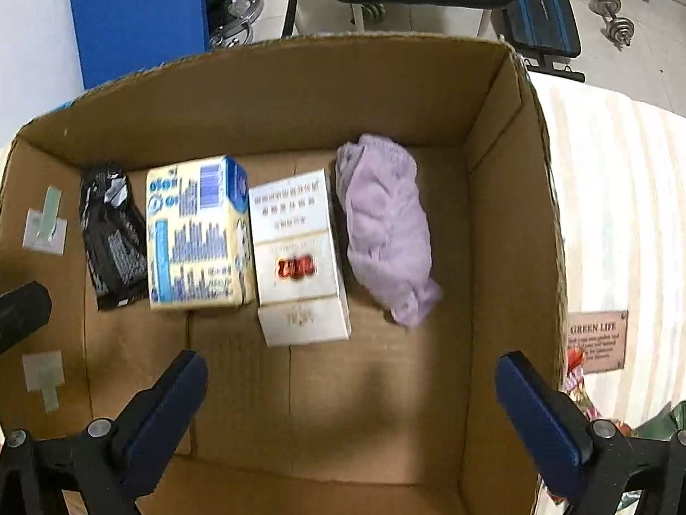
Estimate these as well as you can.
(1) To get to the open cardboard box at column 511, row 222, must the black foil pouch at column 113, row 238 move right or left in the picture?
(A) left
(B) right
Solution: (B) right
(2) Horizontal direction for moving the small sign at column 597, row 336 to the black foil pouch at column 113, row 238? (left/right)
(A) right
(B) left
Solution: (B) left
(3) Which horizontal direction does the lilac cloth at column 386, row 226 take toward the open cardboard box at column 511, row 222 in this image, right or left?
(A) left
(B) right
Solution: (B) right
